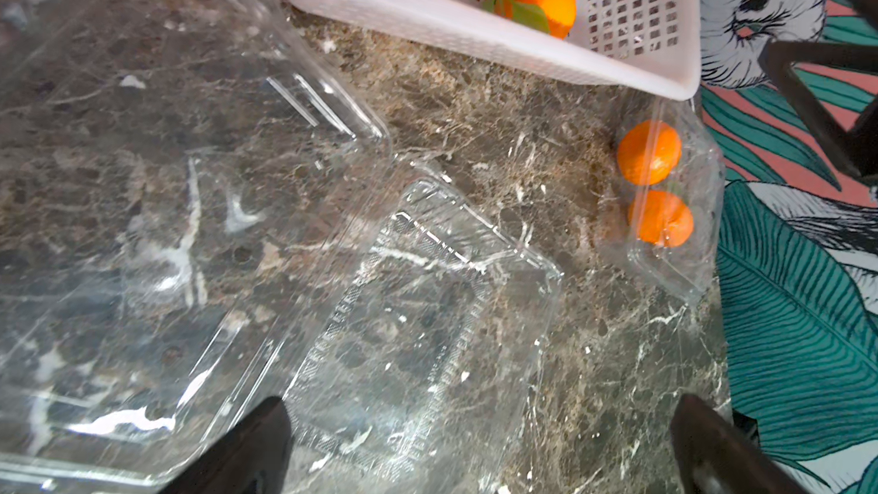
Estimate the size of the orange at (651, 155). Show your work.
True span ~ 5.5 cm
Edges: (627, 133), (669, 171)
Apparent span = sqrt((669 - 627)**2 + (171 - 133)**2) = 57 px
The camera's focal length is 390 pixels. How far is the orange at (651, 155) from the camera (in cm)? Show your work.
Distance = focal length * true span / apparent span = 390 * 5.5 / 57 = 37.6 cm
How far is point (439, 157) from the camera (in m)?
0.29
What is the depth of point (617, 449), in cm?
40.4
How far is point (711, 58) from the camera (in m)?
0.63
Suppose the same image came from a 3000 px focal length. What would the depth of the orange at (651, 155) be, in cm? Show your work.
Distance = focal length * true span / apparent span = 3000 * 5.5 / 57 = 289.5 cm
